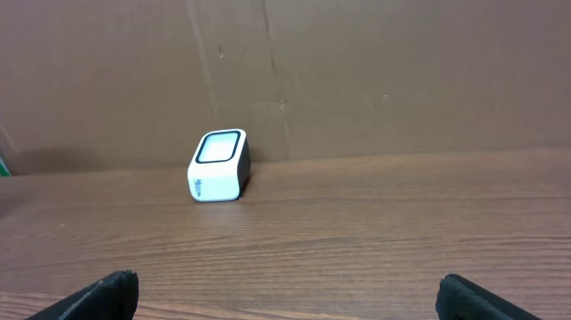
Question: How far forward of the tool tip is the white barcode scanner at x=218, y=170, along the tool axis?
Answer: Estimated 39.8 cm.

Question: Is the tool tip left of the white barcode scanner at x=218, y=170? True or false?
Answer: False.

